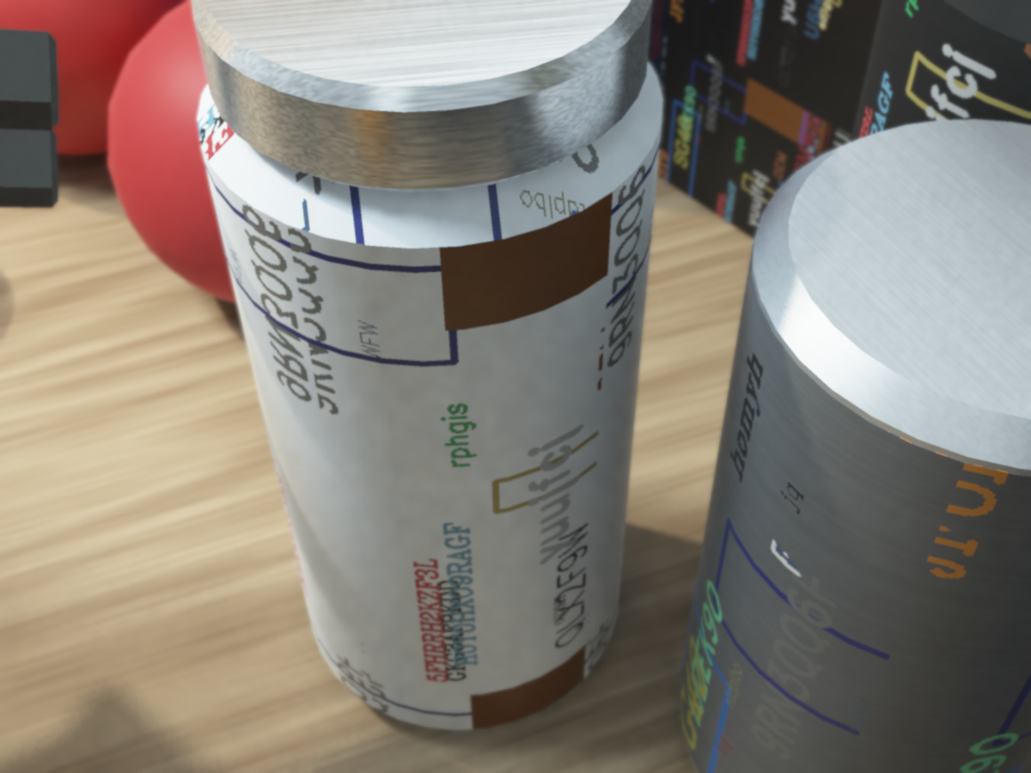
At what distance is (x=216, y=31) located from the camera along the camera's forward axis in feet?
0.502

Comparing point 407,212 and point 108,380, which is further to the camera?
point 108,380

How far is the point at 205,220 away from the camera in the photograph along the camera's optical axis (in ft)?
0.938

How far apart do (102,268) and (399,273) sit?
0.694 feet

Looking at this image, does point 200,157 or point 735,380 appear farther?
point 200,157

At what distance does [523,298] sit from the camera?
0.539 feet

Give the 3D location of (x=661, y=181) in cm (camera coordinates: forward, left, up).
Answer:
(36.9, -4.3, 6.0)

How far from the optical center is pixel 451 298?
0.161 m

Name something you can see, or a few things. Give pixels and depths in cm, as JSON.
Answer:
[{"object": "jar", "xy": [442, 323], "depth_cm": 16.4}]

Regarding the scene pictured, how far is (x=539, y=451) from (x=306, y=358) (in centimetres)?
3.7

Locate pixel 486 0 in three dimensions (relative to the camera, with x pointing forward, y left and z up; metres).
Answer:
(0.156, 0.004, 0.048)

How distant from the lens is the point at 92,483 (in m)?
0.293

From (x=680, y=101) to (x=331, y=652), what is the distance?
182mm

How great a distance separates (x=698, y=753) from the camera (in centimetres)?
23.4

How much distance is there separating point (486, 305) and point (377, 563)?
6.2 cm

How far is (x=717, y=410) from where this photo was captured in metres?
0.307

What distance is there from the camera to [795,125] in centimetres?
31.6

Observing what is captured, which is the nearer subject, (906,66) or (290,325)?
(290,325)
